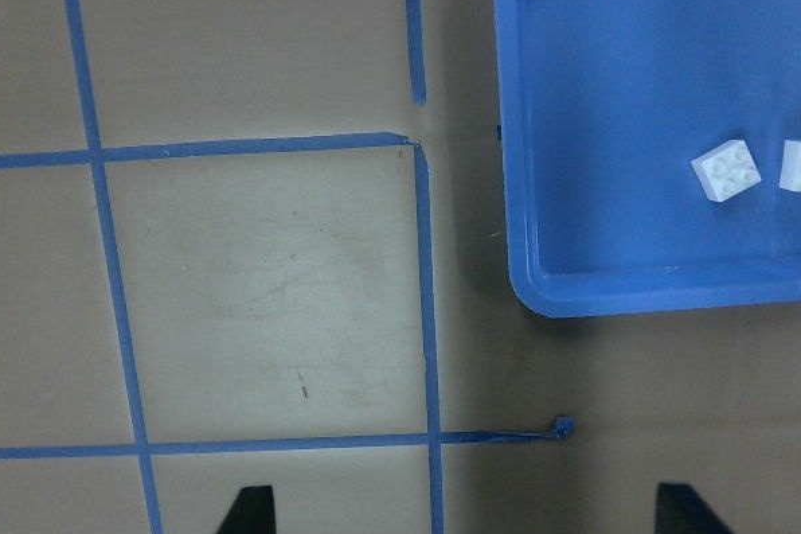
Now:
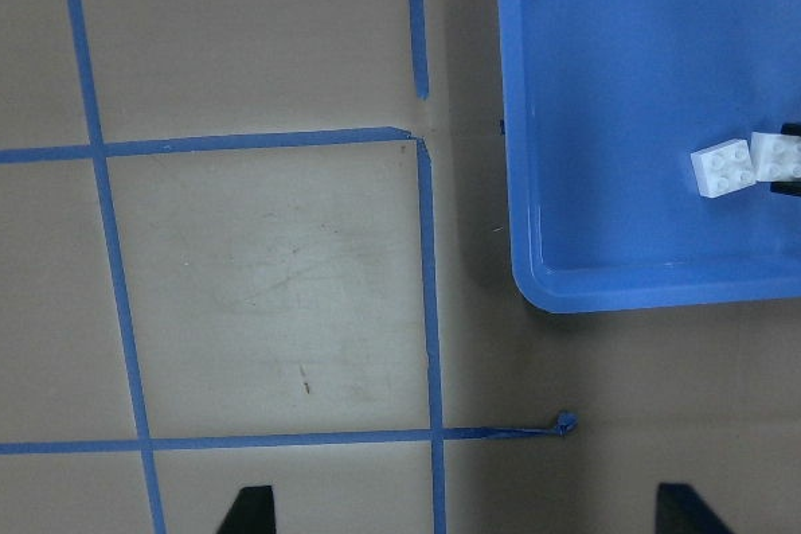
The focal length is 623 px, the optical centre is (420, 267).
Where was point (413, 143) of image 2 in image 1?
[410, 148]
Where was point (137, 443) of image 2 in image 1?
[135, 447]
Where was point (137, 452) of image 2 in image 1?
[135, 456]
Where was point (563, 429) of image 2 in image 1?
[561, 433]
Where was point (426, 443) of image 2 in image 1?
[424, 447]
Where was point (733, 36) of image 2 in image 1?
[728, 42]
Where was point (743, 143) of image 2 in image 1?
[742, 144]
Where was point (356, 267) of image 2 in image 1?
[354, 271]
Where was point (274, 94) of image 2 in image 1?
[272, 100]
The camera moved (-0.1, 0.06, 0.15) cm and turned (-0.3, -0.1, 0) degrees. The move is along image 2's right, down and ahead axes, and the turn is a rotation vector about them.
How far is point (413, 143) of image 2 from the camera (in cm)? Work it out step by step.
Match in image 1: (410, 148)
Lens distortion: small
Without the rotation = (410, 148) rotated by (0.3, 0.1, 0) degrees = (411, 145)
Shift in x = 411 - 413 = -2 px, too small to triangulate
Depth ≈ 45.1 cm
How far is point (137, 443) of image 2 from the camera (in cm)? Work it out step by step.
Match in image 1: (135, 447)
Lens distortion: small
Without the rotation = (135, 447) rotated by (0.3, 0.1, 0) degrees = (137, 443)
Shift in x = 137 - 137 = 0 px, too small to triangulate
Depth ≈ 51.2 cm
